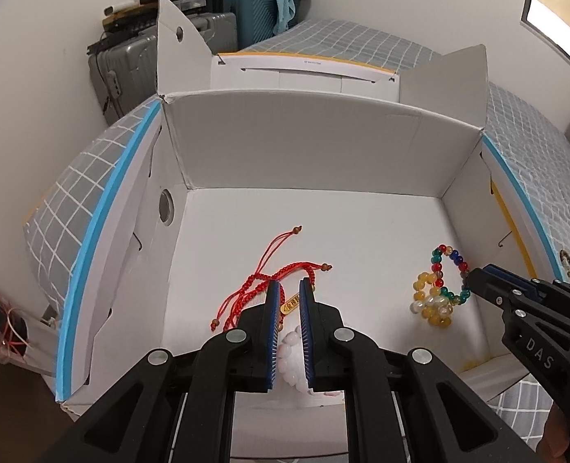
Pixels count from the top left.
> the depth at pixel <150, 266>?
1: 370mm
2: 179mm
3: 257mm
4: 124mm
2
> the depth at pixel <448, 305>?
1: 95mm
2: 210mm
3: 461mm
2
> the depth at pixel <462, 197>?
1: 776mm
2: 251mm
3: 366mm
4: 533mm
2
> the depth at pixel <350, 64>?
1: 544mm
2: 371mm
2
